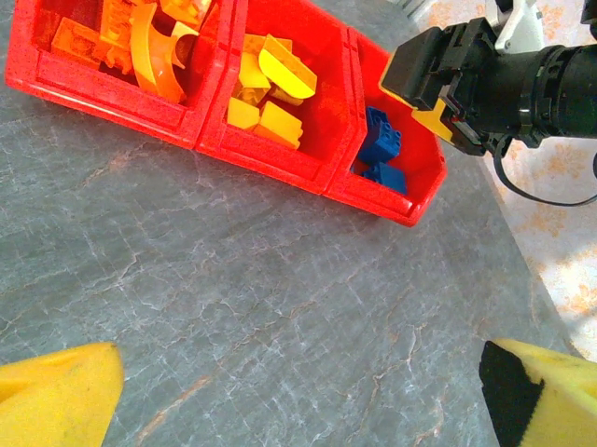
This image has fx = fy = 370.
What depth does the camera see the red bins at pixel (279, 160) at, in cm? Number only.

30.6

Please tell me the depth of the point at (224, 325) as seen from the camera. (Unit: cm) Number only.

26.7

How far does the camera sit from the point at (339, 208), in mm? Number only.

381

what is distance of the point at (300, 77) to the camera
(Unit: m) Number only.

0.350

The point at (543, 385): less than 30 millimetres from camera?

no

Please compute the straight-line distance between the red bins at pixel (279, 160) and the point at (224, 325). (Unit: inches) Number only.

5.4

